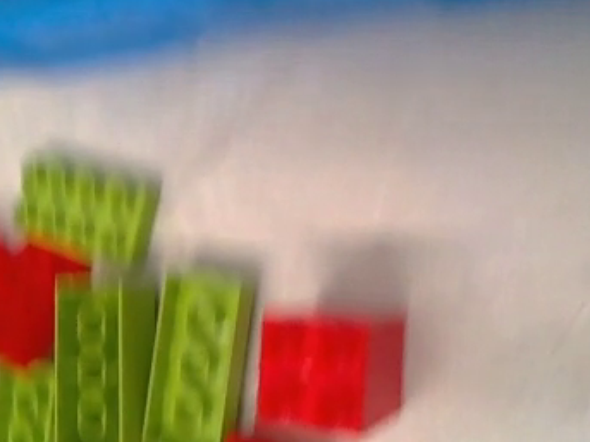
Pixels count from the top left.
Of the spot at (16, 157) and the spot at (547, 363), which has the smaller depth? -> The spot at (547, 363)
So how far is the spot at (55, 61) from the spot at (246, 298), in meters? -> 0.11 m
Tell me the distance from the camera to the spot at (391, 105). Answer in meters. -> 0.22 m
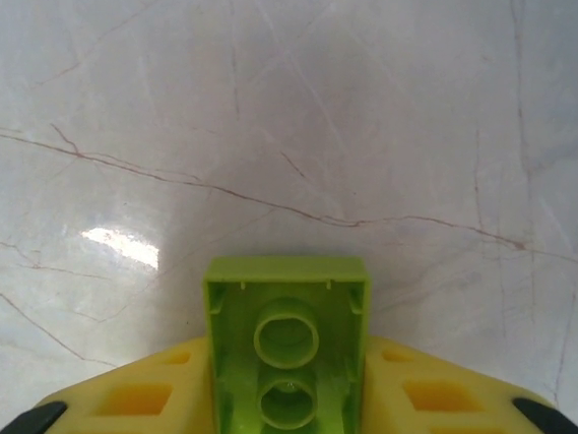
So how far is the spot at (191, 352) from the spot at (358, 83), in meters? -> 0.06 m
Tell me the distance from the camera to the spot at (358, 83). Answer in meters. -> 0.08 m
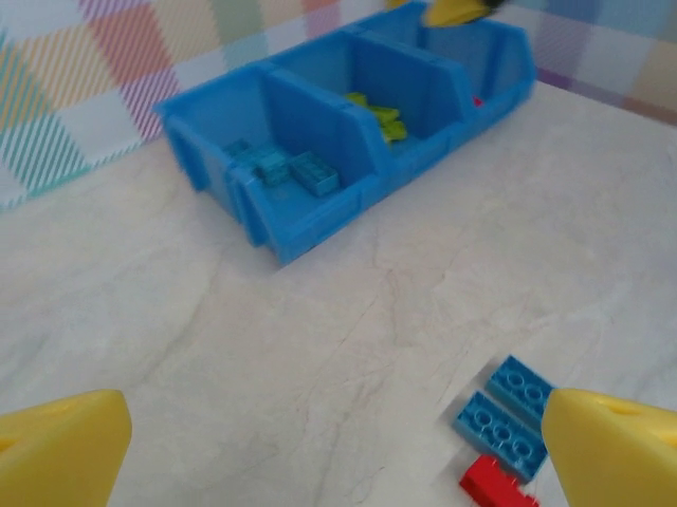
So how far is the spot at (608, 223) from the spot at (435, 387), in meters? -> 0.29 m
Tell me the distance from the camera to the spot at (548, 475). Answer in meters. -> 0.30 m
